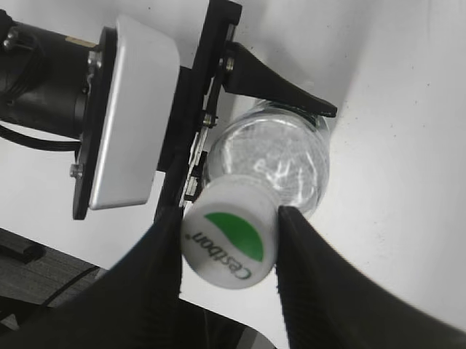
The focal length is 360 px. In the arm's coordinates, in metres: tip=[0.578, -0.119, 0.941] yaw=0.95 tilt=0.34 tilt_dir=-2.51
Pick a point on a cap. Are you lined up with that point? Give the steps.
Cap: pixel (229, 243)
Spot straight below the gripper: (231, 235)
Offset right in the picture ≈ 0.003 m
Offset up in the picture ≈ 0.006 m (measured parallel to the ground, though from here the point appears below the landing spot)
Picture right, in the arm's axes = (cos(yaw), sin(yaw)) = (cos(0.95), sin(0.95)) = (0.582, 0.813)
Picture up, in the arm's axes = (-sin(yaw), cos(yaw)) = (-0.813, 0.582)
Move = offset right × picture right + offset up × picture up = 0.003 × (0.582, 0.813) + 0.006 × (-0.813, 0.582) = (-0.003, 0.006) m
Target = tip + move = (0.578, -0.119) + (-0.003, 0.006) = (0.575, -0.113) m
Length of the move = √((-0.003)² + 0.006²) = 0.007 m
Lined up (within 0.02 m)? 0.007 < 0.02, so yes
